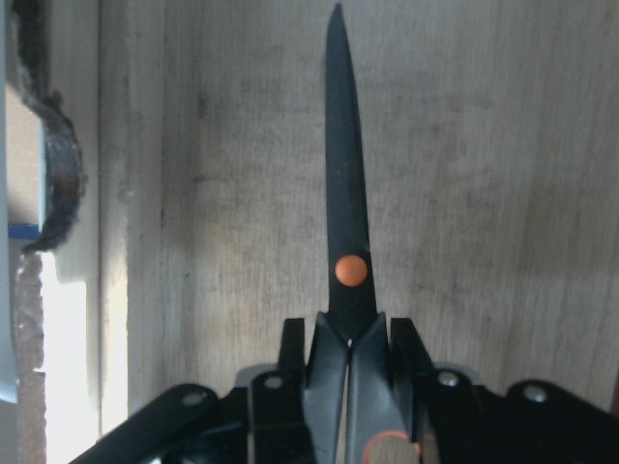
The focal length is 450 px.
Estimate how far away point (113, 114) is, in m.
0.151
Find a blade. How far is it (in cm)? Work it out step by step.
Location: (351, 304)
Endpoints: (346, 37), (353, 339)
Size in pixels = sqrt((353 - 346)^2 + (339 - 37)^2) = 302 px
Real size: about 10.1 cm
Depth = focal length * real size / size in pixels = 450 * 10.1 / 302 = 15.0 cm
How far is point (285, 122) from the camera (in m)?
0.189
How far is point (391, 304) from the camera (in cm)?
19.9
